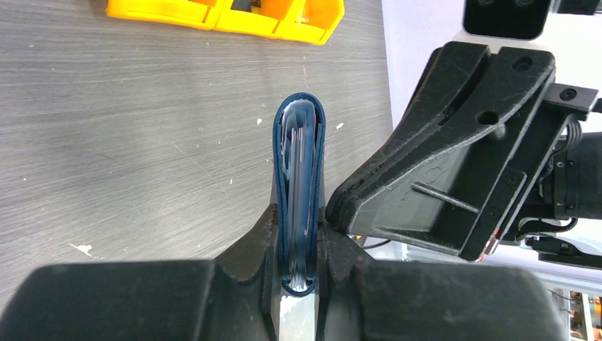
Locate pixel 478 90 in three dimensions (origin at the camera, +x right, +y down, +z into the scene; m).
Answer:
(0.080, -0.037, 0.137)

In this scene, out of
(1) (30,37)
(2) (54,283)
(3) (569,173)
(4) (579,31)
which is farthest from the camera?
(4) (579,31)

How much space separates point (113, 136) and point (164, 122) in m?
0.059

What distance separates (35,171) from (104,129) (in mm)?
70

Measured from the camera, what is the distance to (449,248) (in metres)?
0.145

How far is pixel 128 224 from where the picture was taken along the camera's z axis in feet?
1.086

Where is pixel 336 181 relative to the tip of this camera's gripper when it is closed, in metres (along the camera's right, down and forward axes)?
(0.079, 0.001, 0.505)

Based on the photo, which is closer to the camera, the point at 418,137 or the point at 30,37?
the point at 418,137

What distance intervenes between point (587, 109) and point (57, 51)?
39.0 cm

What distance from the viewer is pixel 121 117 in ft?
1.063

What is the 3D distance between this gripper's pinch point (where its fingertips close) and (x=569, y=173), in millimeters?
175

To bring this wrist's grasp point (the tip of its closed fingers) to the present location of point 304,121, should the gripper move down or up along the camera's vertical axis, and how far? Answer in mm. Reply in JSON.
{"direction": "up", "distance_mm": 39}

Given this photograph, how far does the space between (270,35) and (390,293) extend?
477 millimetres

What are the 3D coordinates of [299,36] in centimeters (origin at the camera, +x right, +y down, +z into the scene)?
(-0.3, -22.1, 49.7)

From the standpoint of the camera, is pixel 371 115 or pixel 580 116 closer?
pixel 580 116

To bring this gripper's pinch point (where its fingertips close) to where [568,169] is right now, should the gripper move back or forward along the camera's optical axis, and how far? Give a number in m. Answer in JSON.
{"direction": "forward", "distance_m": 0.040}

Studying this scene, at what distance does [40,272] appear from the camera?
0.034 meters

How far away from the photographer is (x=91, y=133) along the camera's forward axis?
303 millimetres

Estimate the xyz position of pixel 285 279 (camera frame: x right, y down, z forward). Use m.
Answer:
(-0.006, 0.041, 0.118)

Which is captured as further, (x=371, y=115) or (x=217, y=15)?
(x=371, y=115)

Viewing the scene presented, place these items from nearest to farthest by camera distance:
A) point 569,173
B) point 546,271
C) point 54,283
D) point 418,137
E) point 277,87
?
point 54,283
point 418,137
point 569,173
point 277,87
point 546,271

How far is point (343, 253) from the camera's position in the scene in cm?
8.4

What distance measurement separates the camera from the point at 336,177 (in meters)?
0.654

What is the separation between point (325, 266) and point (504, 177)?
0.379ft

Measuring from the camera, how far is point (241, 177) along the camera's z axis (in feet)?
1.480

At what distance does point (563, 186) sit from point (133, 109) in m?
0.385

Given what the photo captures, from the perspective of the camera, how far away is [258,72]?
18.66 inches
